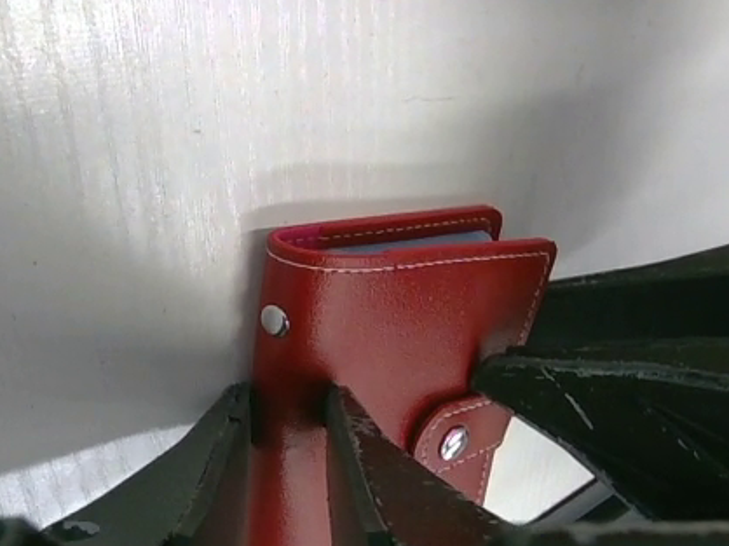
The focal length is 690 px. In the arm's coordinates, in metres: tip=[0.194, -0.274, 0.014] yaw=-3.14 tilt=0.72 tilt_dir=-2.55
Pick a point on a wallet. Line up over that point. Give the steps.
Wallet: at (388, 309)
Spot straight below the gripper: (285, 400)
Gap right in the image ≈ 0.020 m
Gap up in the image ≈ 0.019 m
Image right, in the arm's axes = (cos(yaw), sin(yaw)) = (cos(-3.14), sin(-3.14)) = (-1.000, -0.002)
Image up, in the arm's axes = (-sin(yaw), cos(yaw)) = (0.002, -1.000)
Move = gap right * image right + gap up * image up = 0.020 * (-1.000, -0.002) + 0.019 * (0.002, -1.000) = (-0.020, -0.019) m
Goal = tip + move = (0.194, -0.274) + (-0.020, -0.019) = (0.174, -0.293) m
Length of the move = sqrt((-0.020)^2 + (-0.019)^2) = 0.028 m
Lined up before moving (within 0.02 m)? 0.028 >= 0.02, so no
